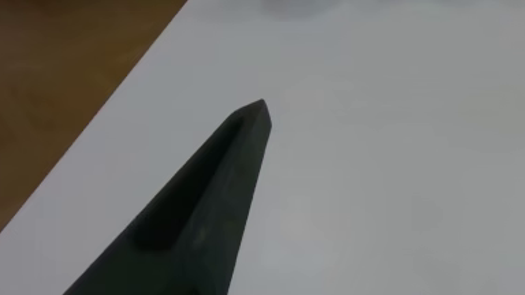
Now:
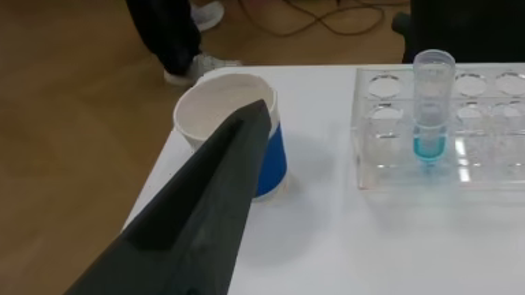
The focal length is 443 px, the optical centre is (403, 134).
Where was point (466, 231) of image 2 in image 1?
[446, 0]
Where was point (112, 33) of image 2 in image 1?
[132, 18]
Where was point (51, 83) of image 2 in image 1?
[75, 59]
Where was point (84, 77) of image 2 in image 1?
[105, 53]
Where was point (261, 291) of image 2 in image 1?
[291, 28]
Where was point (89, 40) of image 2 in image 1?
[110, 24]
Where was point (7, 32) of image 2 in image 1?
[34, 19]
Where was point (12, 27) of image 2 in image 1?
[39, 16]
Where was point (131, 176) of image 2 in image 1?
hidden
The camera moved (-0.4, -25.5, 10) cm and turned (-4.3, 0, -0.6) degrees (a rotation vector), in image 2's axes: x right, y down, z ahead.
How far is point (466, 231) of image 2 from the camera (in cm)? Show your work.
Same point in image 1: (446, 0)
Lens distortion: small
Corrected for the turn = (446, 0) rotated by (4.3, 0, 0.6) degrees = (449, -37)
Parallax in y = -37 - 231 = -268 px
Pixels from centre = -37 - 134 = -171 px
Depth = (focal length * move down - pixels from centre * move ahead) / parallax = (443 * (-25.5) - (-171) * 10) / (-268) = (-11296.5 - (-1710)) / (-268) = -9586.5 / (-268) = 35.8 cm
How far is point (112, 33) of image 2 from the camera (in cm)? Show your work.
Same point in image 1: (132, 18)
Lens distortion: small
Corrected for the turn = (132, 18) rotated by (4.3, 0, 0.6) degrees = (127, -21)
Parallax in y = -21 - 33 = -54 px
Pixels from centre = -21 - 134 = -155 px
Depth = (focal length * move down - pixels from centre * move ahead) / parallax = (443 * (-25.5) - (-155) * 10) / (-54) = (-11296.5 - (-1550)) / (-54) = -9746.5 / (-54) = 180.5 cm
